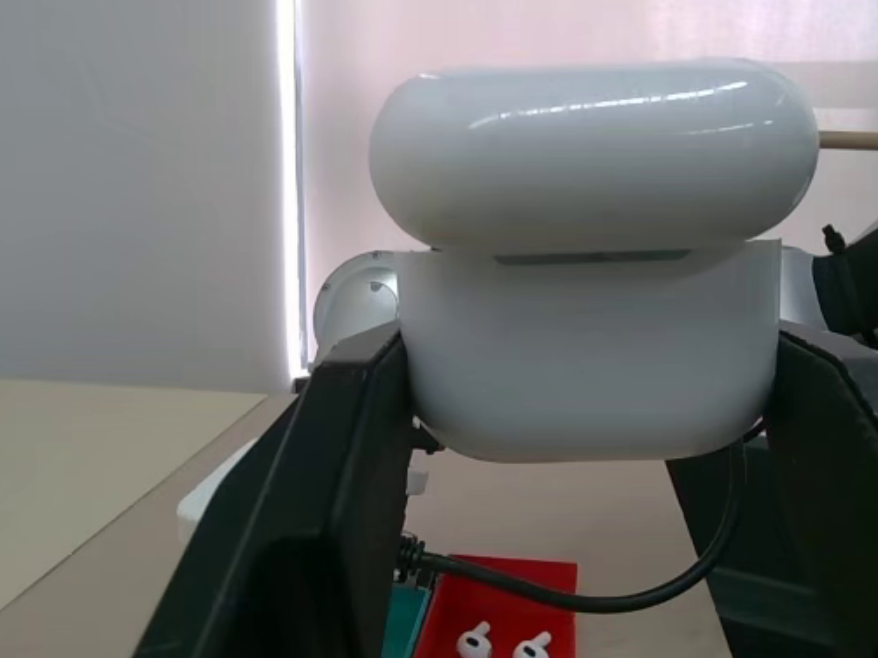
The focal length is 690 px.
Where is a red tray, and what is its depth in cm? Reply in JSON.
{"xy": [462, 604], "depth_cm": 35.8}
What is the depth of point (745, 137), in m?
0.071
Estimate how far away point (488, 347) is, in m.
0.088
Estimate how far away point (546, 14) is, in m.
0.957
